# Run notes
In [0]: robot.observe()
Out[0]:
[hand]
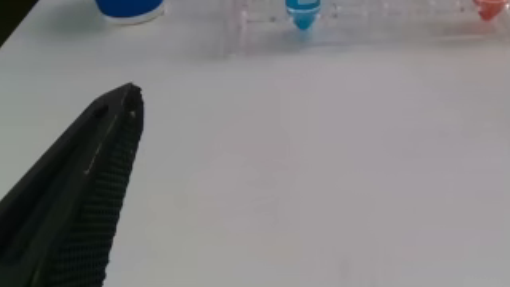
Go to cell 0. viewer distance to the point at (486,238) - 26.3 cm
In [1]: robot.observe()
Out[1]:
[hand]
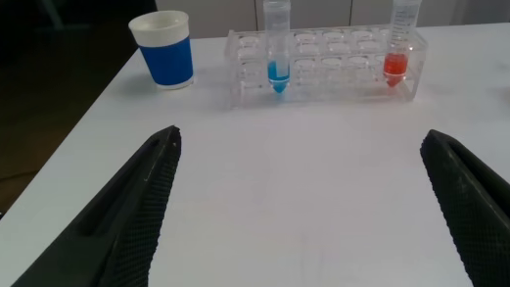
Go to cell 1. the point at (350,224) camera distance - 26.4 cm
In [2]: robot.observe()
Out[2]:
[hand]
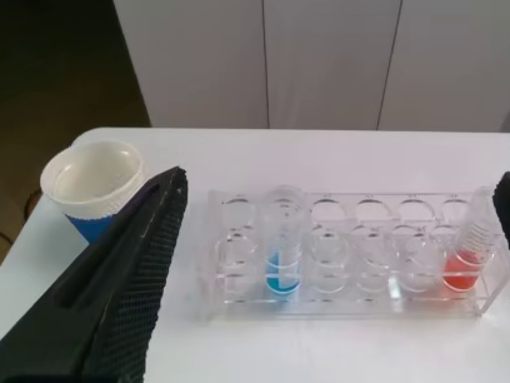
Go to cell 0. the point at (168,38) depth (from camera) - 44.4 cm
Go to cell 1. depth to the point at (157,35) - 41.0 cm
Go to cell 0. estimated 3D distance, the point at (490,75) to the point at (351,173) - 14.3 cm
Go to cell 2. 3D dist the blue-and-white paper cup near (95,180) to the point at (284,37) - 102.4 cm
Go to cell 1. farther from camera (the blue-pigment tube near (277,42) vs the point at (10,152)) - the point at (10,152)
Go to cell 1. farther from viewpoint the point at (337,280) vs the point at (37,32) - the point at (37,32)
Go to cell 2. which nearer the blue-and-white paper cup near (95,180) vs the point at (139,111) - the blue-and-white paper cup near (95,180)
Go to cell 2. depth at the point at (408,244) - 30.9 cm
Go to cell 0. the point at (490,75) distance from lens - 36.4 cm
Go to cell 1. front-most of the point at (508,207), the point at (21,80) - the point at (508,207)
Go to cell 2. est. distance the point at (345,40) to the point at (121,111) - 106.9 cm
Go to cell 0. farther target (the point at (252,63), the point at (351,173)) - the point at (252,63)
